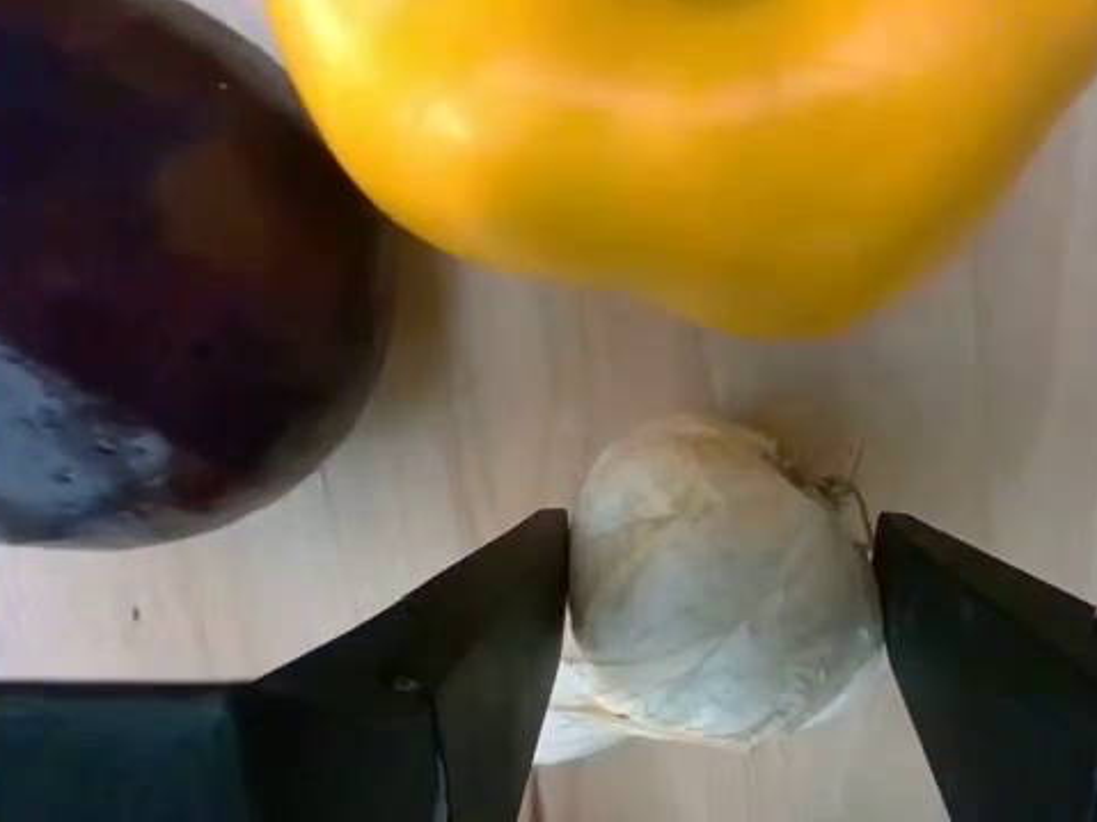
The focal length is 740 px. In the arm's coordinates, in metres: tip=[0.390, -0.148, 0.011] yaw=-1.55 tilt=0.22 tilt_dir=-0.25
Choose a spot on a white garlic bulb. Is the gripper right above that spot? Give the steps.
White garlic bulb: pixel (724, 607)
Going straight down, the gripper lands at: (704, 546)
Offset right in the picture: about 0.000 m
Offset up in the picture: about -0.002 m
Picture right, in the arm's axes = (cos(yaw), sin(yaw)) = (cos(-1.55), sin(-1.55)) = (0.021, -1.000)
Picture up, in the arm's axes = (-sin(yaw), cos(yaw)) = (1.000, 0.021)
Move = offset right * picture right + offset up * picture up = 0.000 * (0.021, -1.000) + (-0.002) * (1.000, 0.021) = (-0.002, 0.000) m
Goal = tip + move = (0.390, -0.148) + (-0.002, 0.000) = (0.388, -0.148) m
Length of the move = sqrt((-0.002)^2 + 0.000^2) = 0.002 m
Lined up (within 0.02 m)? 0.002 < 0.02, so yes
